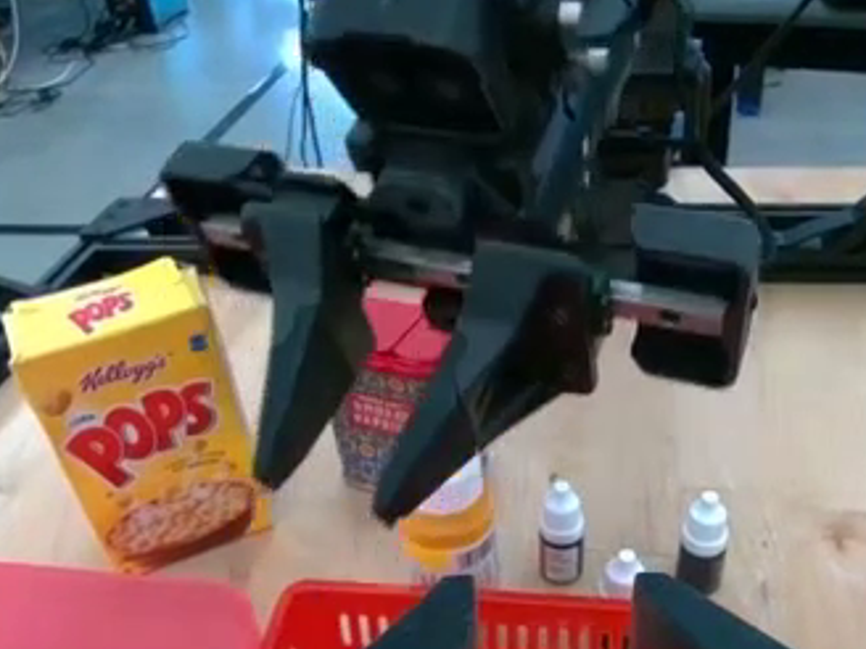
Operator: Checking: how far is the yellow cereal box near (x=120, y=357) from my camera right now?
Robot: approximately 31.5 cm
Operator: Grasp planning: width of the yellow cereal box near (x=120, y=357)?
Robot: approximately 7.1 cm
